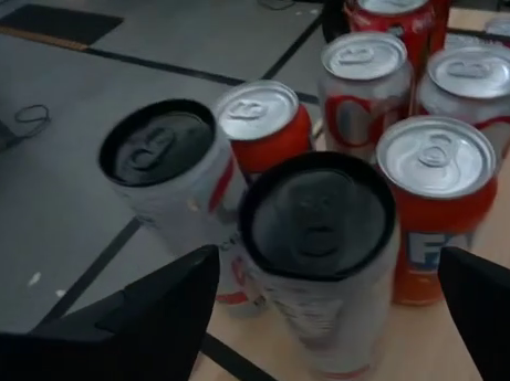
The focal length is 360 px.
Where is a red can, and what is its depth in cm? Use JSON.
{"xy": [403, 18], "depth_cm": 25.5}
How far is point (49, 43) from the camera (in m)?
2.810
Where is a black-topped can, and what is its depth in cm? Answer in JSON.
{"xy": [319, 226], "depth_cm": 12.8}
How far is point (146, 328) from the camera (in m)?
0.065
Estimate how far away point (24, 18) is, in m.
3.157
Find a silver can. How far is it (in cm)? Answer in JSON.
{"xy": [366, 81], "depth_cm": 21.5}
